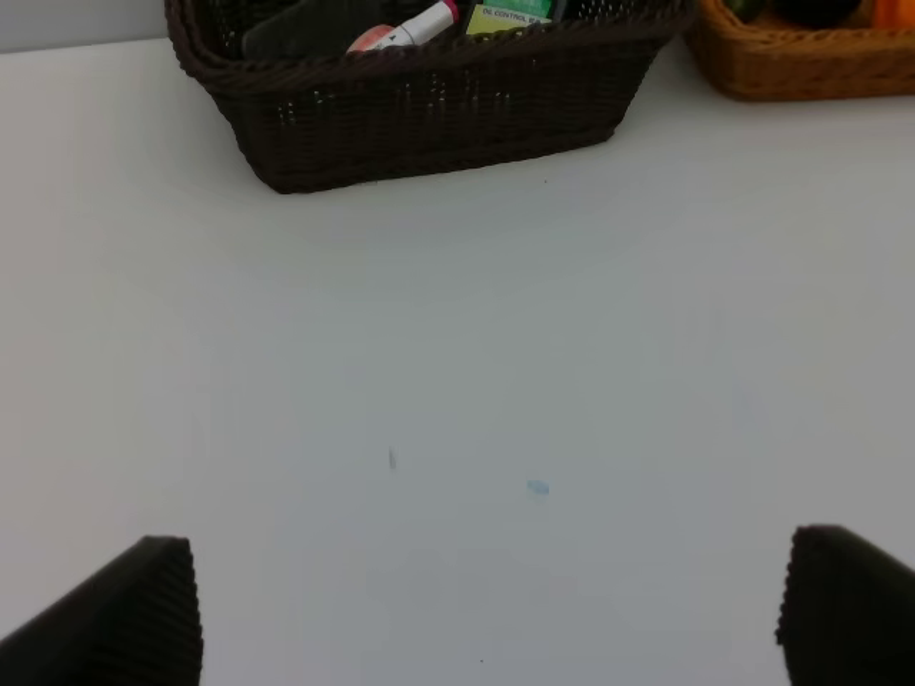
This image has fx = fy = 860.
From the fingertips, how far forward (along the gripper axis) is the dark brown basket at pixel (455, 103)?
about 16.4in
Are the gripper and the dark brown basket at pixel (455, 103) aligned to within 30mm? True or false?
true
